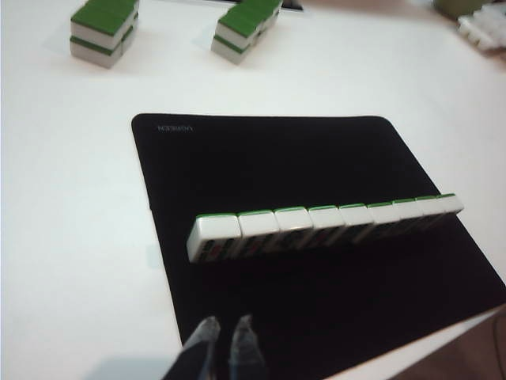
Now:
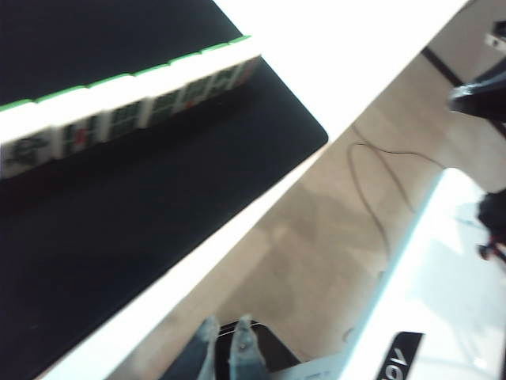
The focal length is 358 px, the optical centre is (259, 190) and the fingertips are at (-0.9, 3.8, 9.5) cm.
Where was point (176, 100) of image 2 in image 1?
[387, 229]
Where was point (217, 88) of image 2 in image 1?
[416, 227]
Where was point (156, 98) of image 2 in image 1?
[378, 224]
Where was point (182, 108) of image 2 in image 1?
[386, 235]
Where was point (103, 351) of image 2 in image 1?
out of view
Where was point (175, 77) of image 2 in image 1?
[393, 213]
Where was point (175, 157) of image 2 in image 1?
[374, 273]
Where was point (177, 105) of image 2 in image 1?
[385, 233]
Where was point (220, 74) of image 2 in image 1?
[425, 218]
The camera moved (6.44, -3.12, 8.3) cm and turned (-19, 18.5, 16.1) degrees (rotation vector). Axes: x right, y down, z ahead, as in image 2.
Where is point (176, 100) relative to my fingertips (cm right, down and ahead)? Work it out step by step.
Match in image 1: (387, 229)
Lens distortion: small
With the camera's turn undone = (387, 229) rotated by (19, -18.5, -16.1) degrees = (258, 90)
Disparity in x = 258 − 176 = 82 px
Pixels from centre = 258 − 259 = -1 px
Depth = (focal length × move right − pixels from centre × move ahead) ÷ disparity = (358 × 6.44 − (-1) × 8.3) ÷ 82 = (2305.52 − (-8.3)) ÷ 82 = 2313.82 ÷ 82 = 28.2 cm
Right of the camera = (x − centre x) × depth ÷ focal length = (176 − 259) × 28.2 ÷ 358 = -6.5 cm
Down from the camera = (y − centre y) × depth ÷ focal length = (100 − 190) × 28.2 ÷ 358 = -7.1 cm
Offset = (right, down, depth) − fingertips = (-6.5, -7.1, 28.2) − (-0.9, 3.8, 9.5) = (-5.6, -10.9, 18.7) cm
Between the fingers? no
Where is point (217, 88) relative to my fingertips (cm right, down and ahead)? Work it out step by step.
Match in image 1: (416, 227)
Lens distortion: small
With the camera's turn undone = (416, 227) rotated by (19, -18.5, -16.1) degrees = (283, 81)
Disparity in x = 283 − 217 = 66 px
Pixels from centre = 283 − 259 = 24 px
Depth = (focal length × move right − pixels from centre × move ahead) ÷ disparity = (358 × 6.44 − 24 × 8.3) ÷ 66 = (2305.52 − 199.2) ÷ 66 = 2106.32 ÷ 66 = 31.9 cm
Right of the camera = (x − centre x) × depth ÷ focal length = (217 − 259) × 31.9 ÷ 358 = -3.7 cm
Down from the camera = (y − centre y) × depth ÷ focal length = (88 − 190) × 31.9 ÷ 358 = -9.1 cm
Offset = (right, down, depth) − fingertips = (-3.7, -9.1, 31.9) − (-0.9, 3.8, 9.5) = (-2.8, -12.9, 22.4) cm
Between the fingers? no
